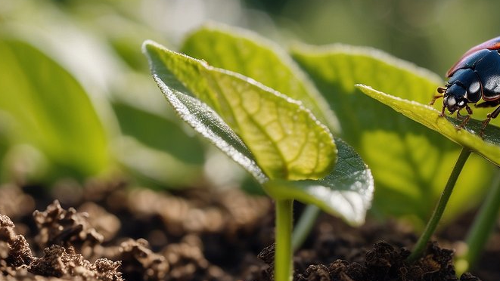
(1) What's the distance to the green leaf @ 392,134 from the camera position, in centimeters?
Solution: 7 cm
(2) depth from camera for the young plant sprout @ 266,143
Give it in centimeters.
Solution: 6 cm
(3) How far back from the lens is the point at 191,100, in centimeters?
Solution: 6 cm
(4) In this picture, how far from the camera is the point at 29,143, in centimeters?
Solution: 9 cm
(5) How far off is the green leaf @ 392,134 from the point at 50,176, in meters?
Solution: 0.03 m
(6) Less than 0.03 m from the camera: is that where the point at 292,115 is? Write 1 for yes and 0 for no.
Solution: 0
